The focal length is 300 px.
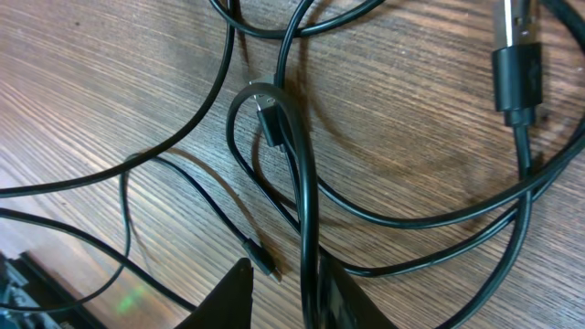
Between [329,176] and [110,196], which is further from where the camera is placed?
[110,196]

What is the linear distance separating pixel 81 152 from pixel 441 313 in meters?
0.254

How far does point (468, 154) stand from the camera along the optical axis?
0.101 metres

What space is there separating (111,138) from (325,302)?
0.596 feet

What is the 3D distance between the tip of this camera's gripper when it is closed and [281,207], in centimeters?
5.2

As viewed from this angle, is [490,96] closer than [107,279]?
Yes

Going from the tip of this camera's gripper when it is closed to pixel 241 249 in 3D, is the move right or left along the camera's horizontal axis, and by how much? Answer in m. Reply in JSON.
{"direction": "left", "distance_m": 0.028}

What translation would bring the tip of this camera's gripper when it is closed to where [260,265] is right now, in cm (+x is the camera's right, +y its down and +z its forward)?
(-1.6, 2.0, 6.4)

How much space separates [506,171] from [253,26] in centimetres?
10.9

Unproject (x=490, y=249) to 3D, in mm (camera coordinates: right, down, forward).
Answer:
(73, 31, 107)

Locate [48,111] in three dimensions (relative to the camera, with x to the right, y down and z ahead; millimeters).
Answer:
(-188, -40, 229)

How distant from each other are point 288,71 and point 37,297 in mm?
395

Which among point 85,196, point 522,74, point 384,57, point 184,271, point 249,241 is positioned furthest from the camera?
point 85,196

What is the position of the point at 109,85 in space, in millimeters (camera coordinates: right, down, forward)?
(-112, -49, 182)

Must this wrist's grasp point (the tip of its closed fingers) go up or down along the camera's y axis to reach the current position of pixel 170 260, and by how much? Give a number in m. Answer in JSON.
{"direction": "down", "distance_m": 0.034}

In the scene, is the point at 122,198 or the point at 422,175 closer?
the point at 422,175

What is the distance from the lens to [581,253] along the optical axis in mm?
94

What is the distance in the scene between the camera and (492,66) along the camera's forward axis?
0.090 meters

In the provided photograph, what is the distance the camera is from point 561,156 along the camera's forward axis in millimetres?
86

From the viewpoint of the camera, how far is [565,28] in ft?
0.264

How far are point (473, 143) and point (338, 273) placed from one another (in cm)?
6.4

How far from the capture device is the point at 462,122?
99 millimetres

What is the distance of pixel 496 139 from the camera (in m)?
0.096

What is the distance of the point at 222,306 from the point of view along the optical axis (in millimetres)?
63

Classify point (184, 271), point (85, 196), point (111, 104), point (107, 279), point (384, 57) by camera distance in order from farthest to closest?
point (107, 279) → point (85, 196) → point (184, 271) → point (111, 104) → point (384, 57)

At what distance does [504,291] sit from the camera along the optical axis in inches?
4.30

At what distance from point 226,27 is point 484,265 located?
0.467 ft
